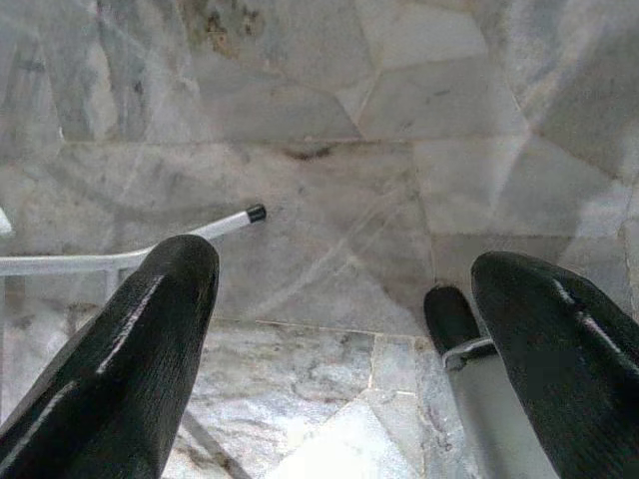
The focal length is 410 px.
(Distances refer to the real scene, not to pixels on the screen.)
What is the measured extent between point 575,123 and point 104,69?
840mm

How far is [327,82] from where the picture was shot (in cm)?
68.3

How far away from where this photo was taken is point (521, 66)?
0.62m

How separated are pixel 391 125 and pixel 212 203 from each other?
0.34 meters

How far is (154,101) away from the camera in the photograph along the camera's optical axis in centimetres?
75.6

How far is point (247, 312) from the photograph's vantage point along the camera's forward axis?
0.70 metres

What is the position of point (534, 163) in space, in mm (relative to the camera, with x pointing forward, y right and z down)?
(611, 322, -114)

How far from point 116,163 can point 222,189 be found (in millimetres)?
231

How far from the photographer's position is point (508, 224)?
61.7 centimetres

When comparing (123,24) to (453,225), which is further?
(123,24)

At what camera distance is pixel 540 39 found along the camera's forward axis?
0.61 meters

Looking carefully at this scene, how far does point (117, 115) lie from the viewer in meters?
0.77

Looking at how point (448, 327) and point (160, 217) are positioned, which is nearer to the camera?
point (448, 327)

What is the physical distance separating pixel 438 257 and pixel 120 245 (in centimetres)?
58.5

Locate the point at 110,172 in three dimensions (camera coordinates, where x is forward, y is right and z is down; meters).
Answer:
(0.775, -0.409, -0.128)

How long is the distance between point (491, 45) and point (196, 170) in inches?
21.07

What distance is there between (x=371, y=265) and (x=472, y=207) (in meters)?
0.18

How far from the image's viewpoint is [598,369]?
6.1 cm

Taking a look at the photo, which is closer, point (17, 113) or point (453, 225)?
point (453, 225)

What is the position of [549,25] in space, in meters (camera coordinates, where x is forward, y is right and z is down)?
(0.609, 0.345, -0.324)

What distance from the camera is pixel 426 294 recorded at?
2.086ft
